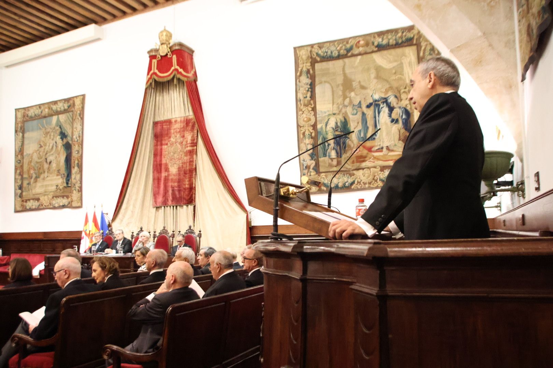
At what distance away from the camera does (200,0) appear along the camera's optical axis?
10.0 metres

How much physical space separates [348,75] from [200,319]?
6.02 m

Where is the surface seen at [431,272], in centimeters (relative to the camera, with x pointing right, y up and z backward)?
(38, -22, -108)

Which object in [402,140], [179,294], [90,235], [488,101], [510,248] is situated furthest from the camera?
[90,235]

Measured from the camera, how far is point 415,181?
1452 millimetres

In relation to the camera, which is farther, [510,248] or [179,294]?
[179,294]

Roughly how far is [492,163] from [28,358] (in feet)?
14.6

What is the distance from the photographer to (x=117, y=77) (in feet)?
36.2

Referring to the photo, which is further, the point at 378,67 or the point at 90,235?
the point at 90,235

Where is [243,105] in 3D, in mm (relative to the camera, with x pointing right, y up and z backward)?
(-691, 1627, -9289)

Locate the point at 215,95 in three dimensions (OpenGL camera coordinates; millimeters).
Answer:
(-1305, 1901, -9633)

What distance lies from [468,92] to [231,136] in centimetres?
463

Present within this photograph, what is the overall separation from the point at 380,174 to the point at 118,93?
6.82 metres

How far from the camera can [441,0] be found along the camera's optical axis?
161 inches

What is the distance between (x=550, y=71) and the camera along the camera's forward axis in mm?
2475

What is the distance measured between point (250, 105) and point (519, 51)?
615cm

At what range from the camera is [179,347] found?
309 centimetres

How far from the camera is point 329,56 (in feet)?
27.3

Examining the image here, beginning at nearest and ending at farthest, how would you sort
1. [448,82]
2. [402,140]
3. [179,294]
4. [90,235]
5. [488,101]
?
1. [448,82]
2. [179,294]
3. [488,101]
4. [402,140]
5. [90,235]

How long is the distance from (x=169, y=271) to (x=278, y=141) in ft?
18.3

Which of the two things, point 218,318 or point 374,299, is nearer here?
point 374,299

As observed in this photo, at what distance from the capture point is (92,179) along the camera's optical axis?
11.1 m

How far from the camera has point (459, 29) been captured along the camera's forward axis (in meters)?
4.07
